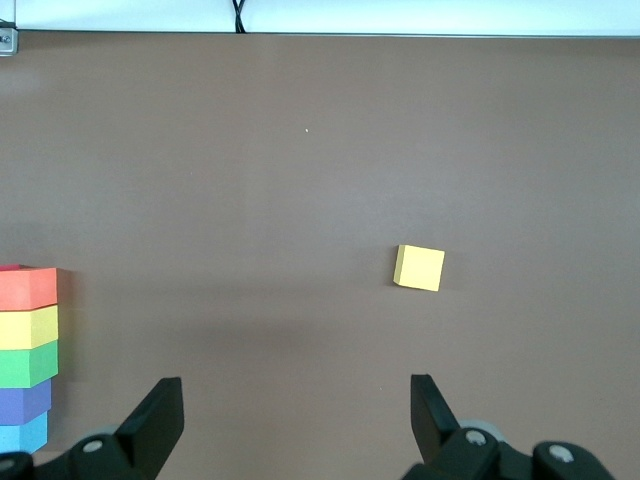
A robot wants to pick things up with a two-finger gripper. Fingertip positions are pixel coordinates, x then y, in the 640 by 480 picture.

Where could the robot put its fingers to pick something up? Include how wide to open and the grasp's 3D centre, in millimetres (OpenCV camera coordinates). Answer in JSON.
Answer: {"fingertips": [[412, 291], [416, 240]], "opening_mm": 82, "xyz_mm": [147, 39, 616]}

